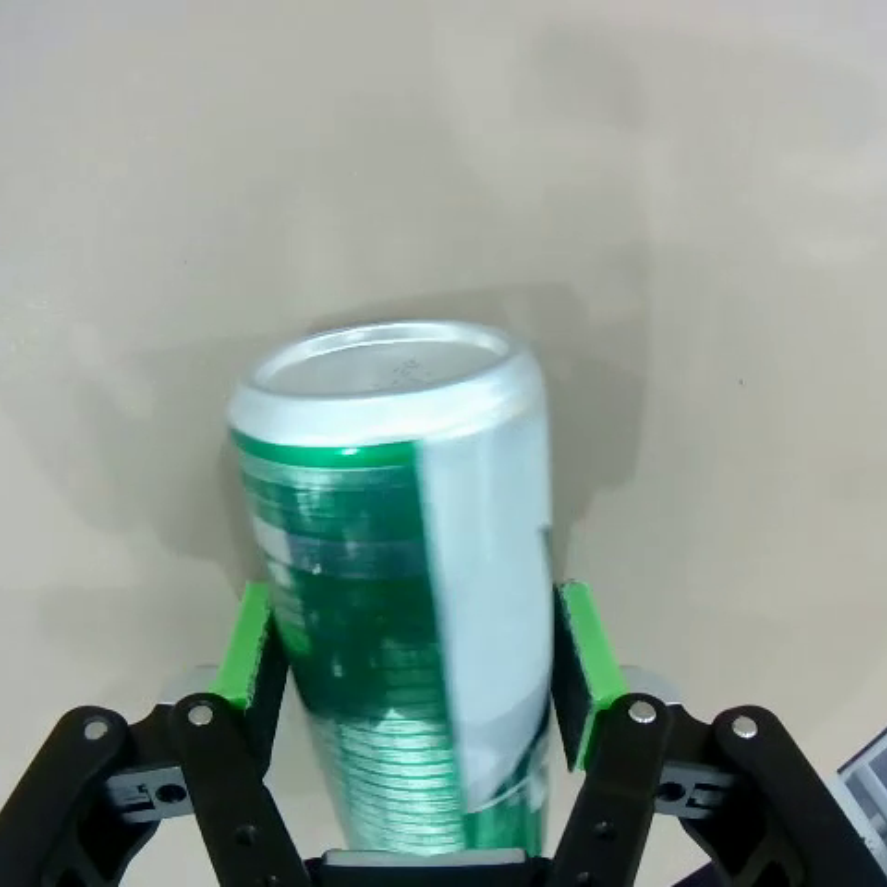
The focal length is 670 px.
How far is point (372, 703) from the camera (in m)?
0.11
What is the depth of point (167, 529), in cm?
13.6
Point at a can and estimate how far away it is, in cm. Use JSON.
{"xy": [392, 442], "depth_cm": 9.3}
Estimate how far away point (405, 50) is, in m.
0.10
